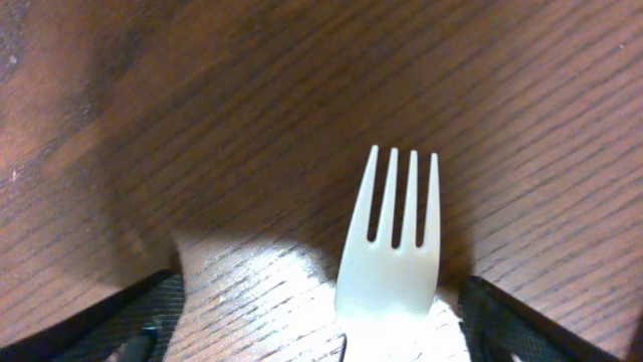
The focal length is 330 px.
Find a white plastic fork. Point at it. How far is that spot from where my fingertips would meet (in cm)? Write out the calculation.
Where the fingertips would meet: pixel (317, 299), depth ≈ 9.5 cm
White plastic fork: pixel (387, 280), depth ≈ 9.1 cm
Forward = object depth − fingertip depth = 9.1 − 9.5 = -0.4 cm
Right of the fingertips ≈ 1.9 cm
Down from the fingertips ≈ -0.7 cm
Total distance = √(forward² + right² + down²) = √((-0.4)² + 1.9² + (-0.7)²) = 2.1 cm
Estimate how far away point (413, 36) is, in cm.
7.6
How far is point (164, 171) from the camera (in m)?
0.087
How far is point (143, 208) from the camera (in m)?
0.090
